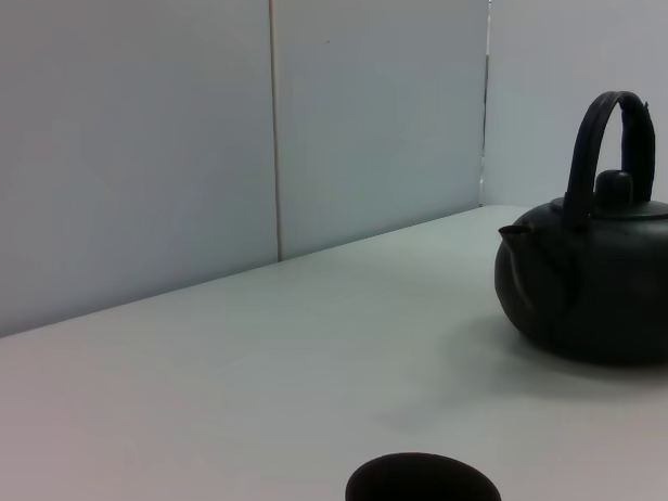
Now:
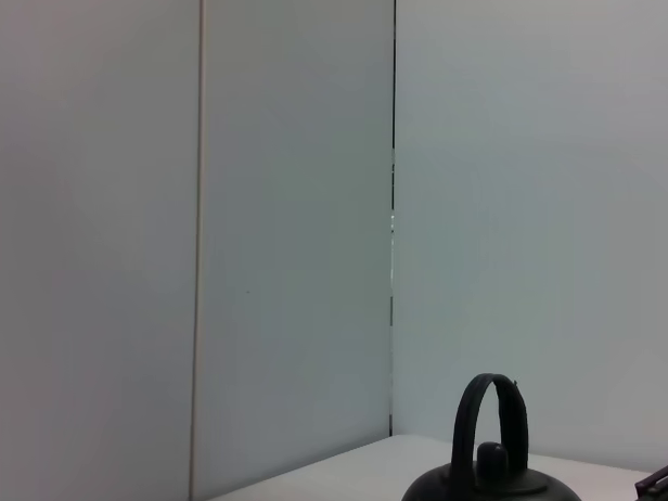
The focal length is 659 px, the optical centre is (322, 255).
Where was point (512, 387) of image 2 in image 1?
[642, 110]
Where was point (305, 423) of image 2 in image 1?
[392, 189]
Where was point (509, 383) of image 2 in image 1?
[639, 104]
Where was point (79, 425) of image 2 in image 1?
[164, 177]
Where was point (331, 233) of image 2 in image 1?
out of view
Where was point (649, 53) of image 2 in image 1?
out of view
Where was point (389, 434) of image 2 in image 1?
[479, 205]
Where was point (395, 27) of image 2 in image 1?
out of view
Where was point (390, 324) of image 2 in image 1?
[484, 88]
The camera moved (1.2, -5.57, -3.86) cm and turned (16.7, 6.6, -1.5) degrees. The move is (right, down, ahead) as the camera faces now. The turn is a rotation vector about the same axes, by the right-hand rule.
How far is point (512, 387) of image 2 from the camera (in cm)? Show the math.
Same point in image 1: (642, 110)
Lens distortion: small
Corrected for the turn = (642, 110) rotated by (-16.7, -6.6, 1.5) degrees = (549, 314)
Parallax in y = 314 - 387 = -73 px
Pixels from centre = 314 - 255 = 59 px
Depth = (focal length × move down - pixels from centre × move ahead) / parallax = (659 × (-5.57) - 59 × (-3.86)) / (-73) = (-3670.63 - (-227.74)) / (-73) = -3442.89 / (-73) = 47.2 cm
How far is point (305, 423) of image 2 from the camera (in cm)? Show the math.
Same point in image 1: (392, 189)
Lens distortion: small
Corrected for the turn = (392, 189) rotated by (-16.7, -6.6, 1.5) degrees = (315, 384)
Parallax in y = 384 - 423 = -39 px
Pixels from centre = 384 - 255 = 129 px
Depth = (focal length × move down - pixels from centre × move ahead) / parallax = (659 × (-5.57) - 129 × (-3.86)) / (-39) = (-3670.63 - (-497.94)) / (-39) = -3172.69 / (-39) = 81.4 cm
